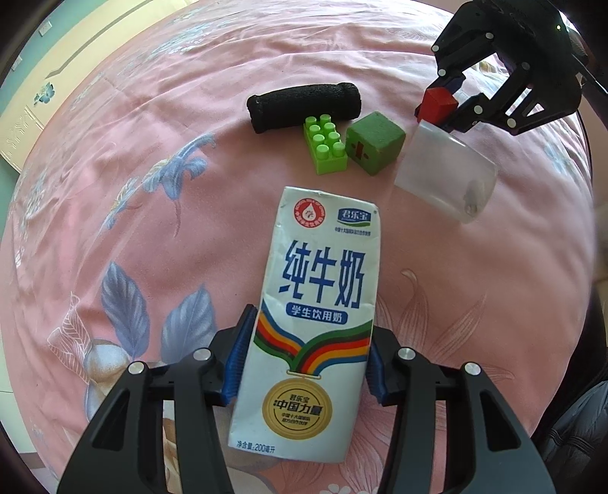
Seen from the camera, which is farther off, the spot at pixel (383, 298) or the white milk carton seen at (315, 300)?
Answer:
The spot at pixel (383, 298) sits farther back.
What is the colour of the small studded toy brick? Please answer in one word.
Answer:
Green
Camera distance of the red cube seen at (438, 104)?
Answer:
The red cube seen at (438, 104) sits about 12.3cm away.
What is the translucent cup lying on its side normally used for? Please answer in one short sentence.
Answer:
It is normally used for holding drinks.
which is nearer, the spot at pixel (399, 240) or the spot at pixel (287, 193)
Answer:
The closer one is the spot at pixel (287, 193).
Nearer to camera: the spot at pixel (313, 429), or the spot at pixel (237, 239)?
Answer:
The spot at pixel (313, 429) is in front.
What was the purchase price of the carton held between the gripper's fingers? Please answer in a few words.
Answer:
The photo cannot show its price.
